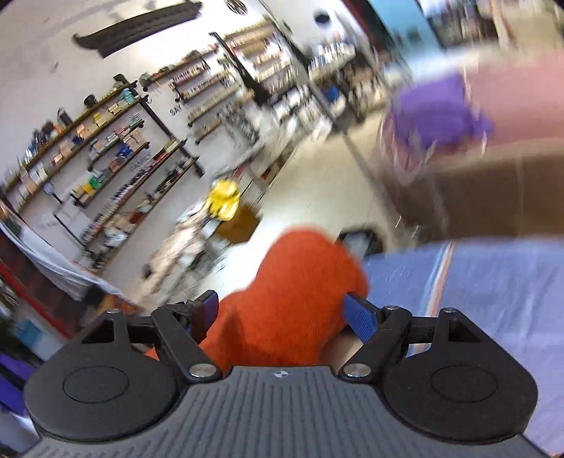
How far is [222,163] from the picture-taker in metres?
3.012

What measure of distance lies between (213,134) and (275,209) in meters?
1.266

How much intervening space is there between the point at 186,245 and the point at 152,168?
0.901 meters

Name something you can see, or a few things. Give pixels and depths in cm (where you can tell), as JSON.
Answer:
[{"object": "orange knitted garment", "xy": [300, 299]}, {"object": "purple garment", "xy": [441, 113]}, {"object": "light blue cloth", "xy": [494, 299], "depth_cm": 29.6}]

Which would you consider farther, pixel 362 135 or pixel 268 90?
pixel 268 90

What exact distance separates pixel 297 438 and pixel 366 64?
4152mm

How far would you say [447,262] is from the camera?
388 millimetres

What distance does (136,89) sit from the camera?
2.241 m

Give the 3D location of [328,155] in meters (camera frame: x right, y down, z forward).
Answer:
(0.470, -0.855, 2.827)

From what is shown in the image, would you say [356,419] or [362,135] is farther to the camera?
[362,135]

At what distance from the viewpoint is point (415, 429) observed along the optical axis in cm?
3.5

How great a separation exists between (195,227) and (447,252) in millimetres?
2211

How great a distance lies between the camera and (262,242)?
7.737ft

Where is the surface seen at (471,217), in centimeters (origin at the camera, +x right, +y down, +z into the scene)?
(60.3, -4.7, 70.1)

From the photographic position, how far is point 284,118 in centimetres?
360.1

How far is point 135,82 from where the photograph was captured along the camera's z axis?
223.9 cm

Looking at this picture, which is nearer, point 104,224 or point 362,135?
point 104,224

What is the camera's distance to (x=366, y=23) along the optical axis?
11.462 ft
